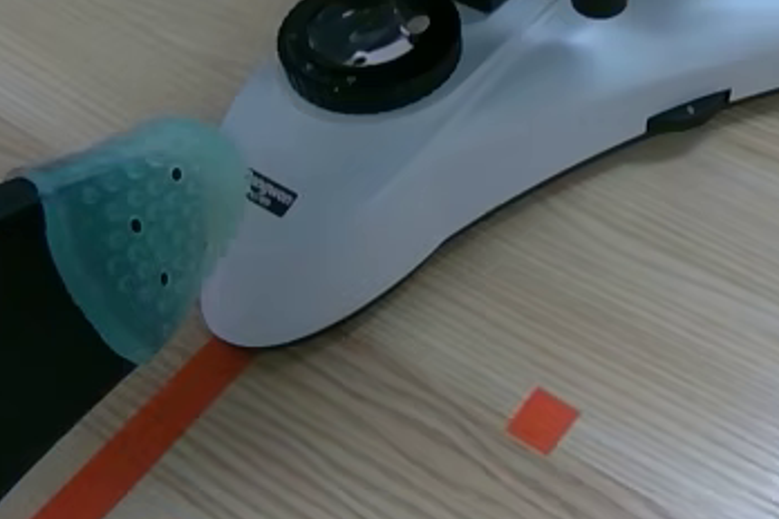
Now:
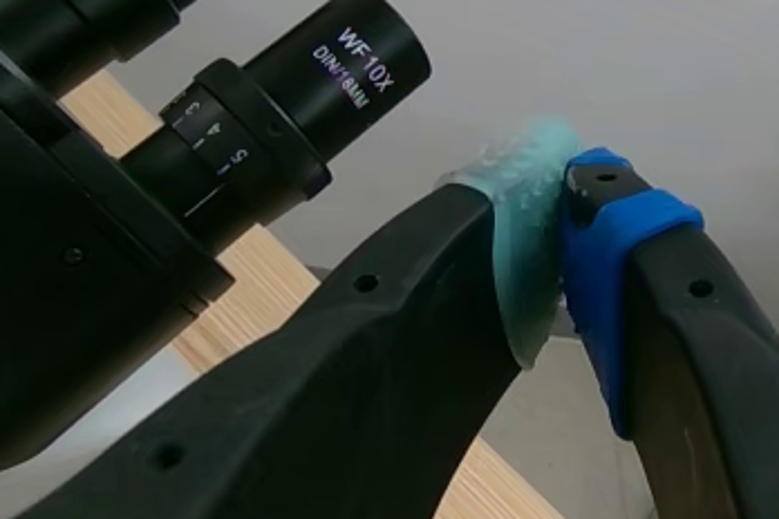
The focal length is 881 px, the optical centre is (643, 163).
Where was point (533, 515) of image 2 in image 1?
out of view
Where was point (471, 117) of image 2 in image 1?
out of view
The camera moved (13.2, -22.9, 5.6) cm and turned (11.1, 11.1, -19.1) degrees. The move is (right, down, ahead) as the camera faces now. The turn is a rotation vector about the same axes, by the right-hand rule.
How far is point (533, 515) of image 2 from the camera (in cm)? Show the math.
Same point in image 1: out of view, so can't triangulate
Estimated depth ≈ 52.7 cm
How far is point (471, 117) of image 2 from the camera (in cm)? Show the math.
Same point in image 1: out of view, so can't triangulate
Estimated depth ≈ 131.4 cm
